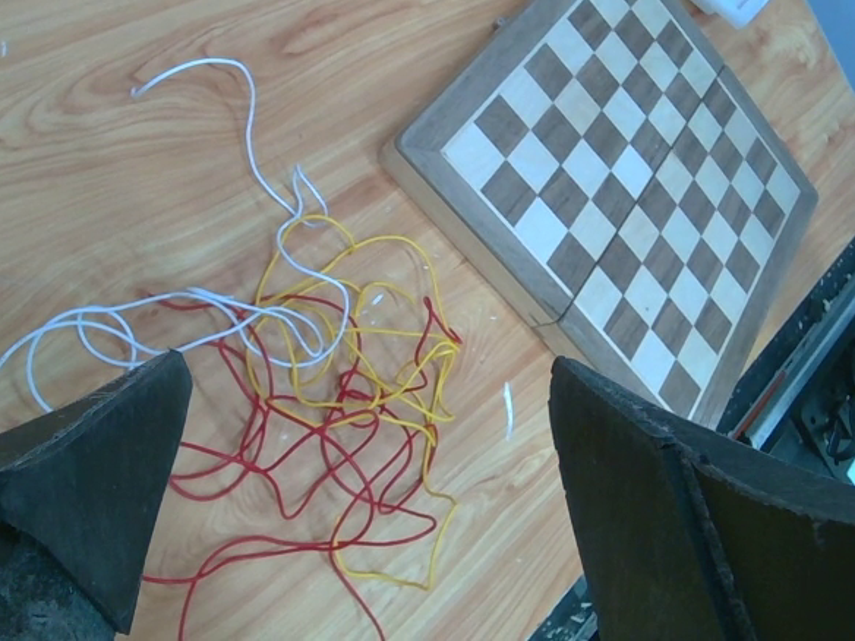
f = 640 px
Input: In this wrist-cam shot, is the chessboard @ 595,161 on the left or the right side of the fingers?
Output: Going by the photo, right.
Input: Robot, how far forward along the gripper's pointing direction is the chessboard @ 595,161 from your fingertips? Use m.
Output: Around 0.249 m forward.
